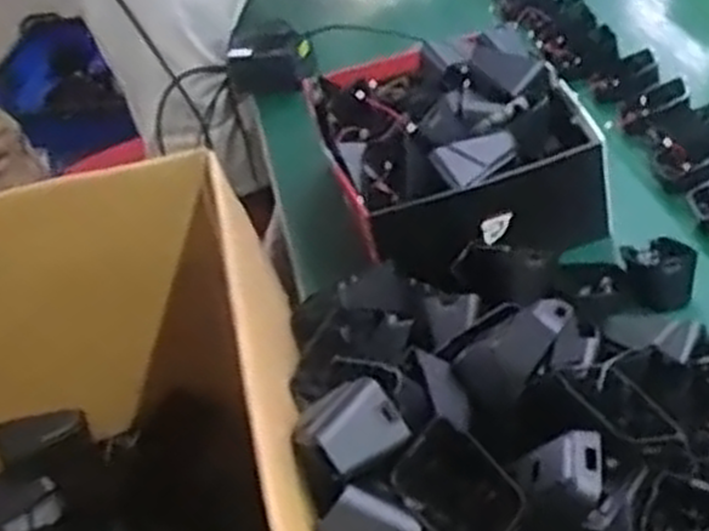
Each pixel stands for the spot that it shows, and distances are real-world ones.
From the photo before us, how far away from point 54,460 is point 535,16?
2.235ft

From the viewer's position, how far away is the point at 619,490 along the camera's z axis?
0.453m

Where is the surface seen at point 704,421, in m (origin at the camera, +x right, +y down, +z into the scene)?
(0.209, 0.094, 0.532)

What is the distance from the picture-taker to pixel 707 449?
51.5cm

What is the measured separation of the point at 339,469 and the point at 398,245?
0.245m

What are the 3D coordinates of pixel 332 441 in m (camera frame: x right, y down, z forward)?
(-0.009, 0.084, 0.456)

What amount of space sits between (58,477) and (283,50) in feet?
1.590

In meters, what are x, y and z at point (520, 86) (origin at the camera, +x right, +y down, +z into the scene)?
(0.139, -0.150, 0.760)

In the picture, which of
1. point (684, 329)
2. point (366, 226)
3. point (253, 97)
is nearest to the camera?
point (684, 329)

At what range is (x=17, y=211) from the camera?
2.228ft

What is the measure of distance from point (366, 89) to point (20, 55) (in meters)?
1.446

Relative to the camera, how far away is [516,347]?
1.601 feet

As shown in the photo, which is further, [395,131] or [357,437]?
[395,131]

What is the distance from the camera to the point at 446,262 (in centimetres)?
68.0

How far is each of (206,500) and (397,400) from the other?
1.123 ft

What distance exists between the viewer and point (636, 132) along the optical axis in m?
0.825

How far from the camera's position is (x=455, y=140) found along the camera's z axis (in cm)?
69.6

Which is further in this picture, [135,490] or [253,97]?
[253,97]

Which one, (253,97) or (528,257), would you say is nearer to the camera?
(528,257)

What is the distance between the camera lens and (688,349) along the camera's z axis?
0.559 m

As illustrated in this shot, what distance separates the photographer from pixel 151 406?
83.2 cm

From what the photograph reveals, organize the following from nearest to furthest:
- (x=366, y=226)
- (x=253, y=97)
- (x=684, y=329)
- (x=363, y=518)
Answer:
(x=363, y=518), (x=684, y=329), (x=366, y=226), (x=253, y=97)

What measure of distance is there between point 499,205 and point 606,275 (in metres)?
0.096
